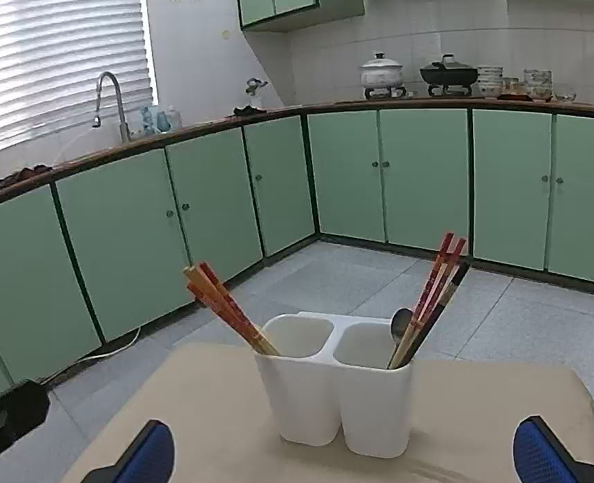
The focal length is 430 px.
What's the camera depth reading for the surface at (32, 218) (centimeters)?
132 centimetres

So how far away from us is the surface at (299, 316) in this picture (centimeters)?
43 centimetres

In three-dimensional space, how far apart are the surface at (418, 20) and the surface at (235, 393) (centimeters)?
234 centimetres

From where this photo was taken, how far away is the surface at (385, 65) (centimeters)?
208 centimetres

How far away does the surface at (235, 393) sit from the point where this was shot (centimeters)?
51 centimetres

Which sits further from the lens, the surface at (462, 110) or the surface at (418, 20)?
The surface at (418, 20)

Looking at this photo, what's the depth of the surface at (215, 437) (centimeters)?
44 centimetres

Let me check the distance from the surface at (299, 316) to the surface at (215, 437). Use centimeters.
17 centimetres

